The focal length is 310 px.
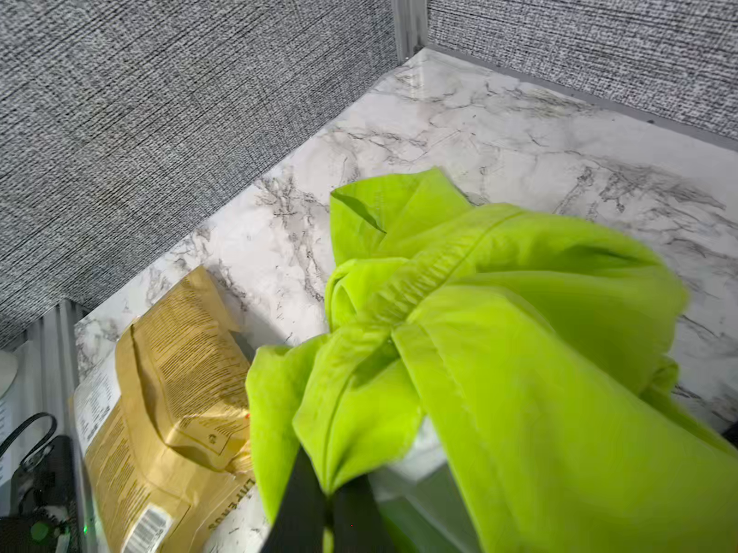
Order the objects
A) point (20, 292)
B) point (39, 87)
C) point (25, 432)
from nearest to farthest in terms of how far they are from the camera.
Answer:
point (39, 87) < point (25, 432) < point (20, 292)

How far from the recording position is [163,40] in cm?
35.0

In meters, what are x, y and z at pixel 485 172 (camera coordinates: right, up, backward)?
(0.136, 0.117, -0.387)

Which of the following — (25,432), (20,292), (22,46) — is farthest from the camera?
(20,292)

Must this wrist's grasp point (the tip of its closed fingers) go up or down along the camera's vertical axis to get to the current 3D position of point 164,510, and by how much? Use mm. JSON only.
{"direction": "down", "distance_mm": 115}

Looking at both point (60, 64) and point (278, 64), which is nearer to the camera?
point (60, 64)

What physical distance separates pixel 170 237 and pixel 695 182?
0.672m

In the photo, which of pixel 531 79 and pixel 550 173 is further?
pixel 531 79

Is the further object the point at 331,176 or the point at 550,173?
the point at 331,176

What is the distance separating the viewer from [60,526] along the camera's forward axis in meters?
0.274

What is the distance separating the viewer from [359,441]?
0.251 ft

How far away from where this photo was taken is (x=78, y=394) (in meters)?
0.301

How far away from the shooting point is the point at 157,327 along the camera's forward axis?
300 mm

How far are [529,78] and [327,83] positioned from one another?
0.311 metres

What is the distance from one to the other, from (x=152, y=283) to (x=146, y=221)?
11.2 cm

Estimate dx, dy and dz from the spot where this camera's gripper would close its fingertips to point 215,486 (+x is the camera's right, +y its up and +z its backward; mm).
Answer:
(-111, -111, -145)

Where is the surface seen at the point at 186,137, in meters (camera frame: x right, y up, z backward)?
(-0.276, 0.197, -0.428)

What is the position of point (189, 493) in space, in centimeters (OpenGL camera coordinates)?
(-13.6, -15.4, -22.3)

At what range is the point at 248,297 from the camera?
370mm

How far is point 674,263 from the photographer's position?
302mm

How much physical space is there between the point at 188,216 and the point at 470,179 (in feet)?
1.467

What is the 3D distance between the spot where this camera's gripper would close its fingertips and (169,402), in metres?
0.216

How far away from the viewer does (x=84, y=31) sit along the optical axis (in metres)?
0.300

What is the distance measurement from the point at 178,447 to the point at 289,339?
0.137 metres

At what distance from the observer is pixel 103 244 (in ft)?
1.418

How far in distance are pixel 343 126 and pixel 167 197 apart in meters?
0.303

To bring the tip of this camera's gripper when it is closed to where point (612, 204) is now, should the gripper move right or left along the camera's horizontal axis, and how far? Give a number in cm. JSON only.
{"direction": "right", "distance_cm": 25.1}
